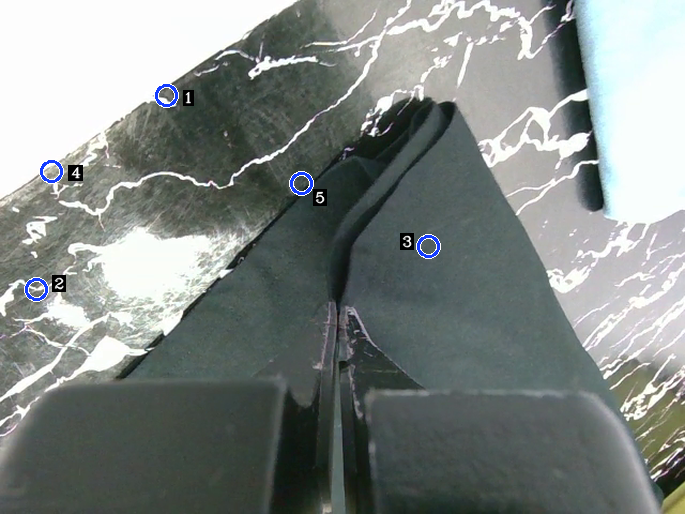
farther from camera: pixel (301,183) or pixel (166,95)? pixel (301,183)
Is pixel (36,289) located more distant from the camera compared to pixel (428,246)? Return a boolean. false
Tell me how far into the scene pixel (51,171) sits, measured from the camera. 14.6 centimetres
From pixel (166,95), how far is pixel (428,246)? 13.0 centimetres
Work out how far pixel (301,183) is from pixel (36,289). 11.3 centimetres
